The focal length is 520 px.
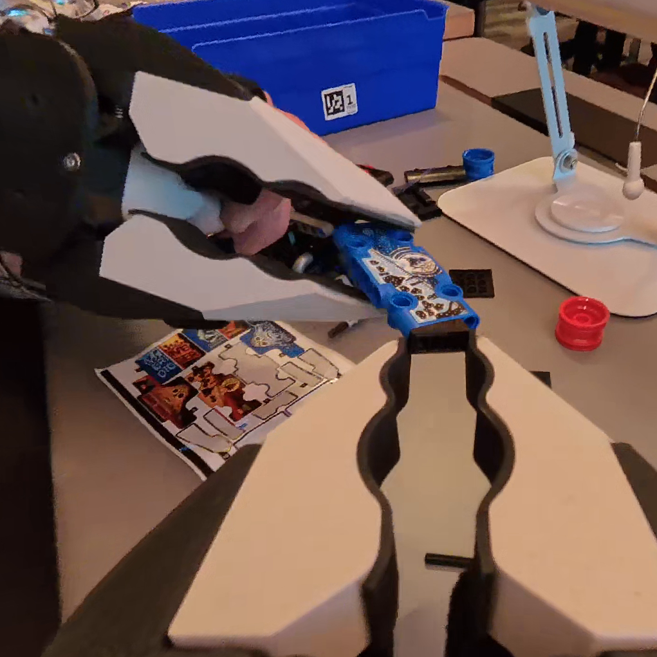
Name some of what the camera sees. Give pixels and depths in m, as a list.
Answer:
- sticker sheet (221, 388): 0.322 m
- red wheel hub (582, 323): 0.290 m
- blue bin (314, 47): 0.559 m
- white stand (595, 215): 0.398 m
- blue printed Lego panel (401, 275): 0.155 m

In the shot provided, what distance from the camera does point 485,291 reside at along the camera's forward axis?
35.9cm

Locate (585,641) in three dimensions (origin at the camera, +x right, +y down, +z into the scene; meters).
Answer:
(0.031, 0.038, 0.054)

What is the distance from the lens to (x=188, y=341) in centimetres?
36.1

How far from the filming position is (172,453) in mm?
291

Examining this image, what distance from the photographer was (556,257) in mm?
375

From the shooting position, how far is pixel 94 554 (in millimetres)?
251

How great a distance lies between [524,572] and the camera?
6.3 cm

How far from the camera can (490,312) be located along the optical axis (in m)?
0.341

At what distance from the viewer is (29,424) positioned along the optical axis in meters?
0.311
